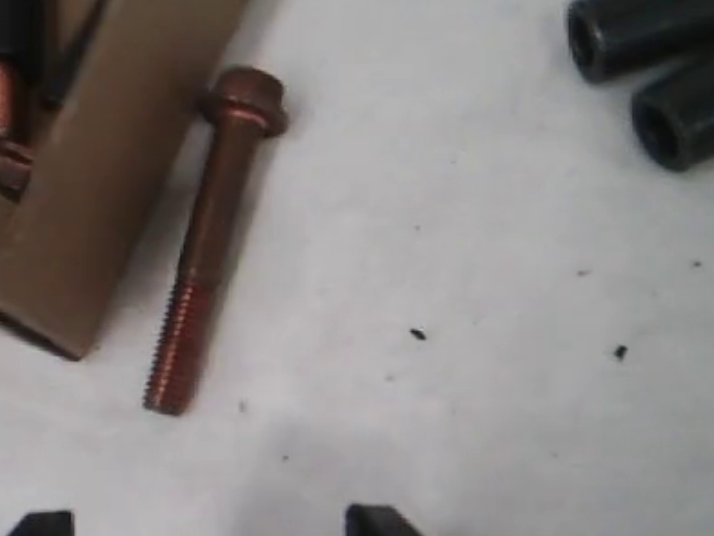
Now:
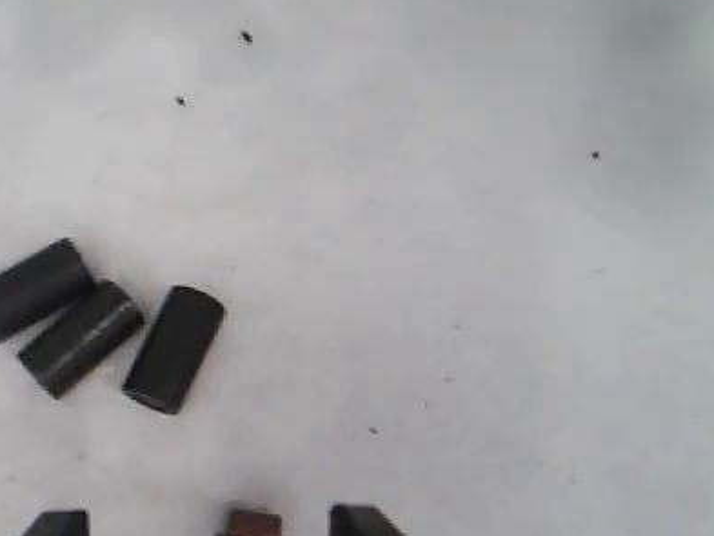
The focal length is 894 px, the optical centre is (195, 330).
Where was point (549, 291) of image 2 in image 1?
out of view
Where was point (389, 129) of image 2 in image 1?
out of view
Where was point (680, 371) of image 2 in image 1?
out of view
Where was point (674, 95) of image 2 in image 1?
out of view
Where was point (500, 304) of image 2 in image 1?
out of view
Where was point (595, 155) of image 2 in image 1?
out of view
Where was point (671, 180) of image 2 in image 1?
out of view
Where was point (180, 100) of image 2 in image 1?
out of view
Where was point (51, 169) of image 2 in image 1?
out of view
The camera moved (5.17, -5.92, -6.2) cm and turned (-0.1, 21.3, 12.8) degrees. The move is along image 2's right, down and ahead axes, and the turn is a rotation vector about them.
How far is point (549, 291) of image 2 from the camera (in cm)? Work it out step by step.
Same point in image 1: out of view, so can't triangulate
Depth by eye: about 26.0 cm
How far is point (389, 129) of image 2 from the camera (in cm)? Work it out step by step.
Same point in image 1: out of view, so can't triangulate
Depth by eye: about 26.9 cm
